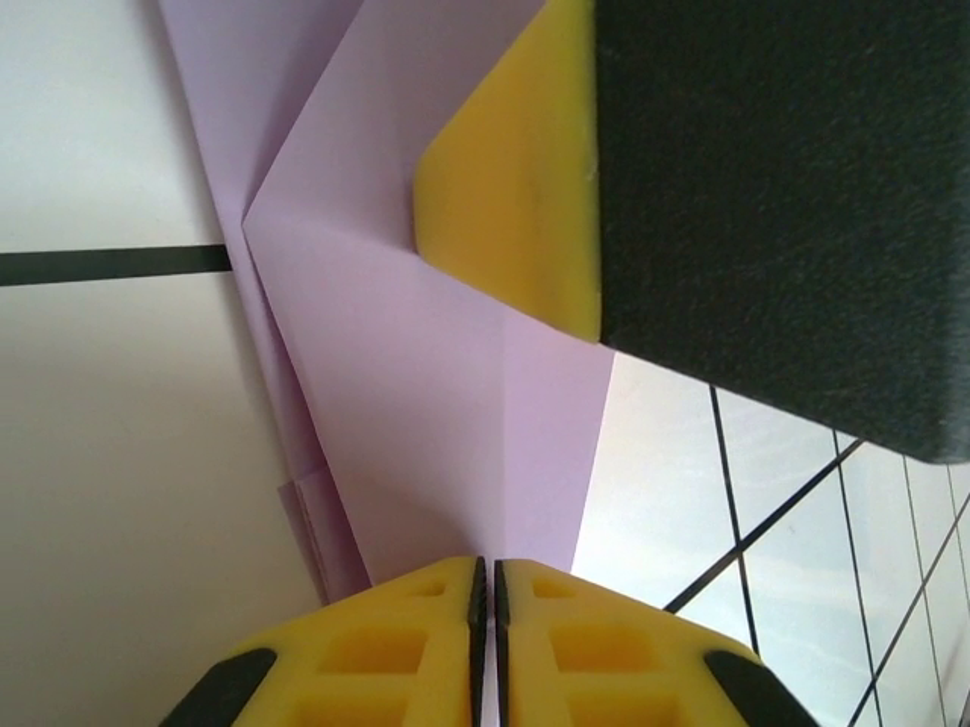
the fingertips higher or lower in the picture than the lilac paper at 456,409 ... lower
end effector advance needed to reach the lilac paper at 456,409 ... 3 centimetres
